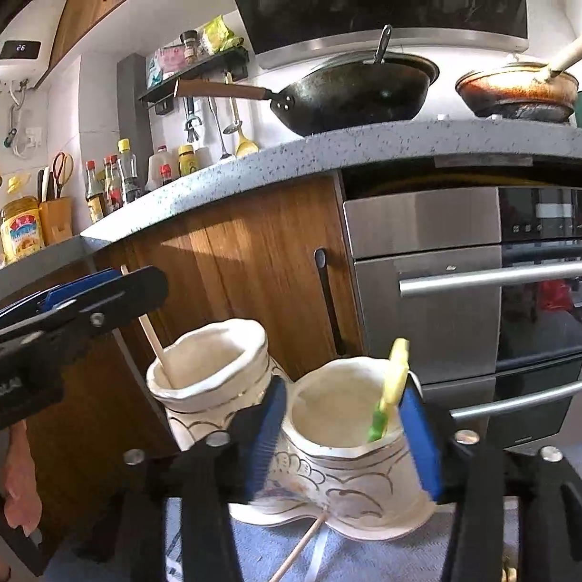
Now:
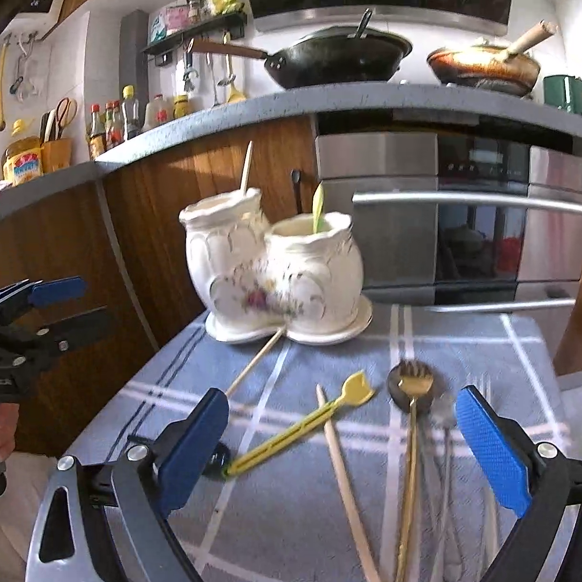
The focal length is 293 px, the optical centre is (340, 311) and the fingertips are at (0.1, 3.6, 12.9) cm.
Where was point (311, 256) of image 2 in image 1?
[359, 471]
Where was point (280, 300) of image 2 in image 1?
[315, 503]
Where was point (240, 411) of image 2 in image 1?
out of view
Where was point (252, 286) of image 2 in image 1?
[270, 485]
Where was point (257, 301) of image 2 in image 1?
[281, 494]
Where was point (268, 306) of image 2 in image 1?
[298, 499]
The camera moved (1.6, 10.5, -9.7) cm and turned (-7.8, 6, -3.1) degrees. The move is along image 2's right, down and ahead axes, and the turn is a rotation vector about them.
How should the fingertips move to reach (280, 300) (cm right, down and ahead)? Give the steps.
Same point in image 1: (315, 503)
Lens distortion: too large to triangulate
Depth ≈ 25.9 cm
Right of the camera = (x − centre x) × depth / focal length = (280 − 340) × 25.9 / 293 = -5.3 cm
Down from the camera = (y − centre y) × depth / focal length = (300 − 311) × 25.9 / 293 = -1.0 cm
Offset = (right, down, depth) − fingertips = (-5.3, -1.0, 25.9) − (0.1, 3.6, 12.9) = (-5.4, -4.6, 13.0) cm
Between the fingers? no
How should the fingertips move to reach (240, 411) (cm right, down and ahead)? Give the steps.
Same point in image 1: out of view, so can't triangulate
Depth ≈ 23.0 cm
Right of the camera ≈ -8.5 cm
Down from the camera ≈ 8.5 cm
Offset = (right, down, depth) − fingertips = (-8.5, 8.5, 23.0) − (0.1, 3.6, 12.9) = (-8.6, 4.9, 10.1) cm
Between the fingers? no
